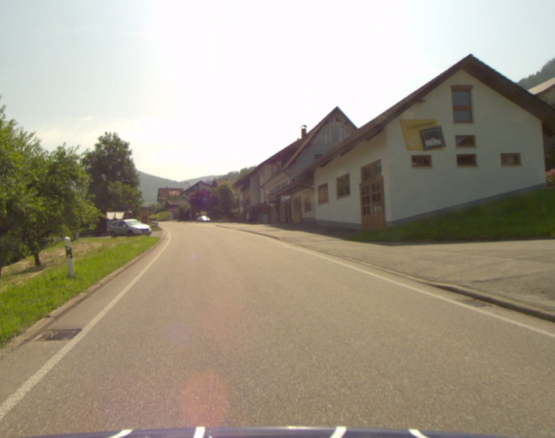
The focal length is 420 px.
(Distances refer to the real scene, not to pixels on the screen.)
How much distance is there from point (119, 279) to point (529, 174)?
22748 mm

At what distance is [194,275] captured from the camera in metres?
11.3

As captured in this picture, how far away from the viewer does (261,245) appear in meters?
21.4

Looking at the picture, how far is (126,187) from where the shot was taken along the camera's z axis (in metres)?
74.4

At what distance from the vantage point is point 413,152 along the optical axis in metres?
23.6

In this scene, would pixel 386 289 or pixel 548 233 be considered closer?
pixel 386 289

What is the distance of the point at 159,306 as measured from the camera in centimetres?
758

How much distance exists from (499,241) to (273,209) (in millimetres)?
41787

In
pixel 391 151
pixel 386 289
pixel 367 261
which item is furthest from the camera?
pixel 391 151

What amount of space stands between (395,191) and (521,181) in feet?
22.3

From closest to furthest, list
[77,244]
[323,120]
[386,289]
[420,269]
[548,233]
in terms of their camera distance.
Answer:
[386,289] → [420,269] → [548,233] → [77,244] → [323,120]

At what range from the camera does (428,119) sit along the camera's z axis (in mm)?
23926

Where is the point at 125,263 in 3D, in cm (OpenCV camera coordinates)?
(-508, 149, 1311)

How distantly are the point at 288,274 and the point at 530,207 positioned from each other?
12843 millimetres

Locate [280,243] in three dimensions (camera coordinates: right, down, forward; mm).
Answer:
(-79, 1318, 22818)

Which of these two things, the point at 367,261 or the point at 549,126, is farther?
the point at 549,126

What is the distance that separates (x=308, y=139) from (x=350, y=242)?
29285mm

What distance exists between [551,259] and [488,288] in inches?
131

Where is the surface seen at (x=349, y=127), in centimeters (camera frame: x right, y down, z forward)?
(749, -1020, 4879)

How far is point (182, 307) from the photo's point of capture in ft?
24.6

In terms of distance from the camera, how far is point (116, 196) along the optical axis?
71142mm

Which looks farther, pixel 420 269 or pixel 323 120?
pixel 323 120

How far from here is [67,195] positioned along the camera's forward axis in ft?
47.9
